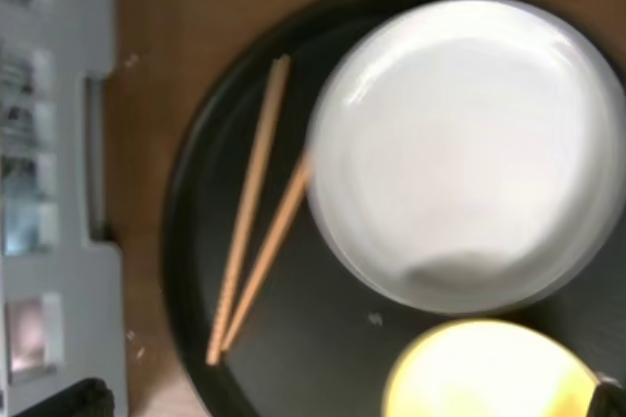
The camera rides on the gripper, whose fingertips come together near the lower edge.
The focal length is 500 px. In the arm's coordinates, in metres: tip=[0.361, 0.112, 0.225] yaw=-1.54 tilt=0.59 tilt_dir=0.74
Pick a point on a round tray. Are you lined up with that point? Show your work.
Round tray: at (292, 394)
Going straight down, the gripper lands at: (499, 286)
Error right in the image ≈ -0.150 m
Error up in the image ≈ -0.088 m
Image right, in the arm's axes = (cos(yaw), sin(yaw)) = (cos(-1.54), sin(-1.54)) = (0.031, -1.000)
Image up, in the arm's axes = (-sin(yaw), cos(yaw)) = (1.000, 0.031)
Move = error right * image right + error up * image up = -0.150 * (0.031, -1.000) + (-0.088) * (1.000, 0.031) = (-0.093, 0.147) m
New position = tip + move = (0.361, 0.112) + (-0.093, 0.147) = (0.268, 0.259) m
Distance to move = sqrt((-0.093)^2 + 0.147^2) = 0.174 m
Lined up (within 0.02 m)? 0.174 >= 0.02, so no
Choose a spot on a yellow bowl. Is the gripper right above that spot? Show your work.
Yellow bowl: at (490, 387)
Going straight down, the gripper lands at: (499, 286)
Error right in the image ≈ -0.006 m
Error up in the image ≈ -0.063 m
Image right, in the arm's axes = (cos(yaw), sin(yaw)) = (cos(-1.54), sin(-1.54)) = (0.031, -1.000)
Image up, in the arm's axes = (-sin(yaw), cos(yaw)) = (1.000, 0.031)
Move = error right * image right + error up * image up = -0.006 * (0.031, -1.000) + (-0.063) * (1.000, 0.031) = (-0.063, 0.004) m
New position = tip + move = (0.361, 0.112) + (-0.063, 0.004) = (0.298, 0.116) m
Distance to move = sqrt((-0.063)^2 + 0.004^2) = 0.063 m
Lined up (within 0.02 m)? 0.063 >= 0.02, so no
